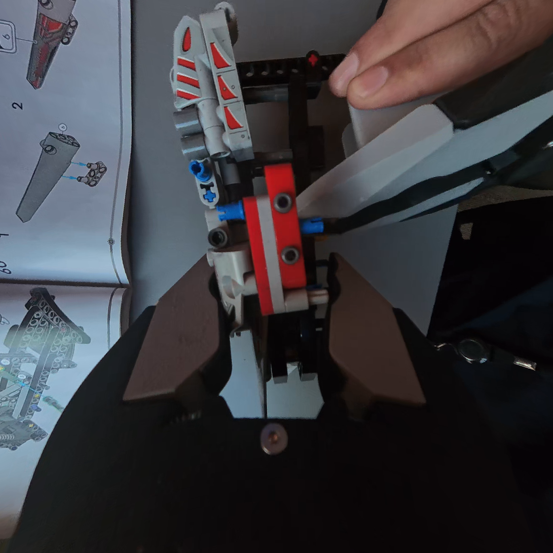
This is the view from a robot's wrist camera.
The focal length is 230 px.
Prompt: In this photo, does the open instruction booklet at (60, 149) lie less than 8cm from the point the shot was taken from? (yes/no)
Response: No

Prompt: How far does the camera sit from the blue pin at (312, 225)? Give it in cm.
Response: Approximately 8.8cm

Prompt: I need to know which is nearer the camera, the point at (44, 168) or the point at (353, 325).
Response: The point at (353, 325)

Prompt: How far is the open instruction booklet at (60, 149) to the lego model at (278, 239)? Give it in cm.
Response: Approximately 16.4cm

